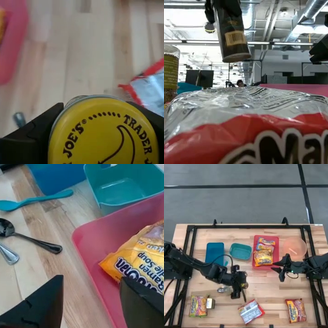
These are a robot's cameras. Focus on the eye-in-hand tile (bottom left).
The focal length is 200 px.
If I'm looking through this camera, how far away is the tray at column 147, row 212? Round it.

Somewhere near 11 inches.

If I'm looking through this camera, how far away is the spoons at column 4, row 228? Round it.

Somewhere near 15 inches.

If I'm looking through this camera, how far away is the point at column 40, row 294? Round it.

Somewhere near 3 inches.

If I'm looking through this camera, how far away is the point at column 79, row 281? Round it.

Somewhere near 11 inches.

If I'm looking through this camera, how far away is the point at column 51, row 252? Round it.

Somewhere near 13 inches.

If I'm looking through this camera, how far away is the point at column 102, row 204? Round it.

Somewhere near 11 inches.

